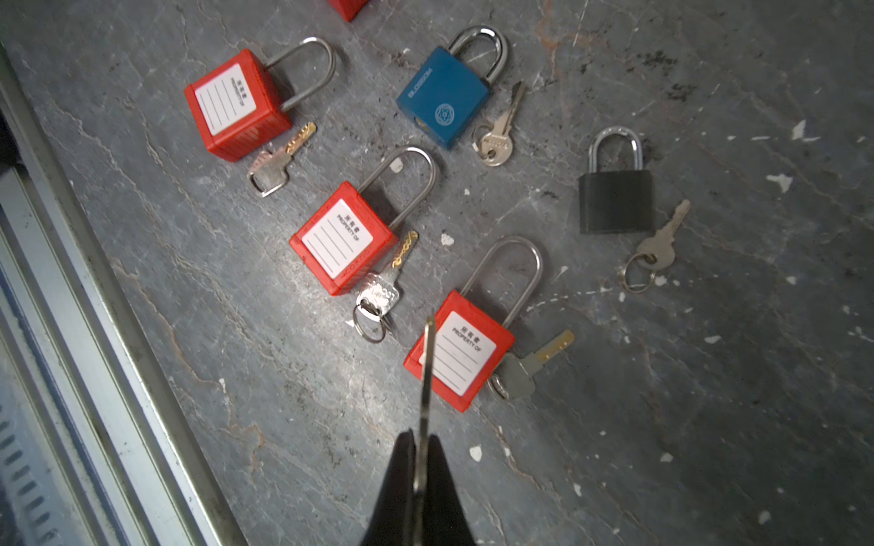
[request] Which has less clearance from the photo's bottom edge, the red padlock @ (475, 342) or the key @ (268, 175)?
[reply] the red padlock
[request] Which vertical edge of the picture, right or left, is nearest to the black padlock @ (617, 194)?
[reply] right
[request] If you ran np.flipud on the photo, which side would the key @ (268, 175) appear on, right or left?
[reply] left
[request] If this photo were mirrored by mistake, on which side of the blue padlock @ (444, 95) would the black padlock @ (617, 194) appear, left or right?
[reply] left
